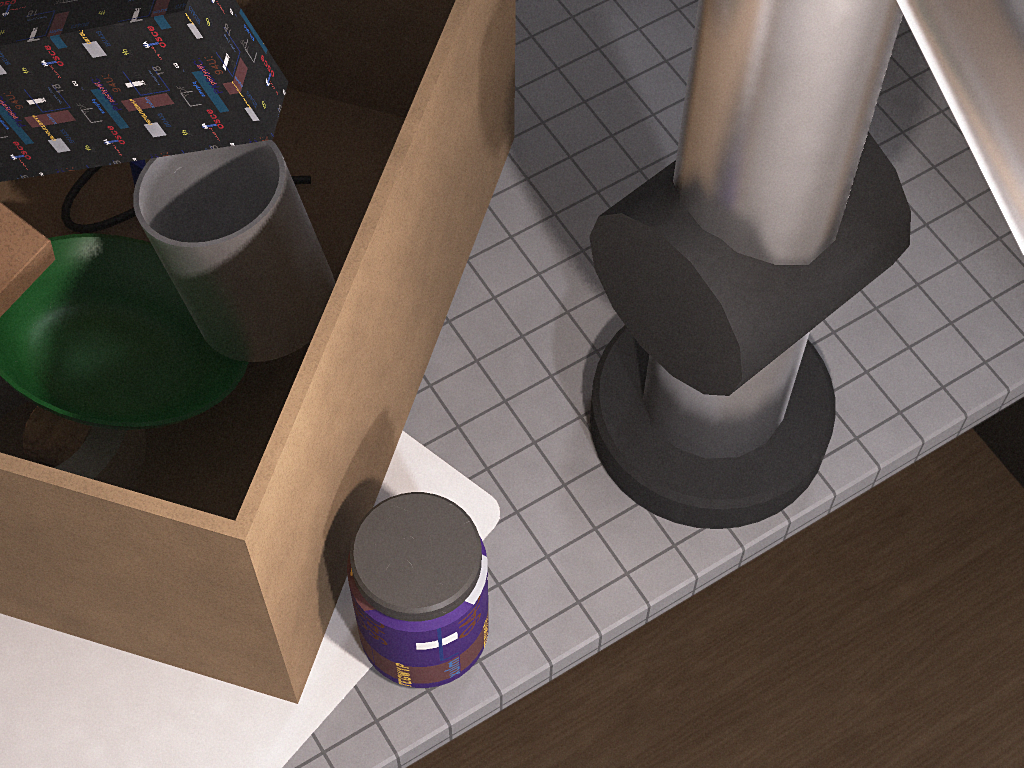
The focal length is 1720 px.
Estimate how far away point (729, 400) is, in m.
0.911
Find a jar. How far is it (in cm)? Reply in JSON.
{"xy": [419, 589], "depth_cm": 84.9}
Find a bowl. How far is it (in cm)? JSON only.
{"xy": [111, 340], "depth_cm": 98.5}
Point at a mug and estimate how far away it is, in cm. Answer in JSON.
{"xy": [246, 270], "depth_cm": 90.0}
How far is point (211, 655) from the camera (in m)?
0.906
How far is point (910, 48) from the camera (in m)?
1.160
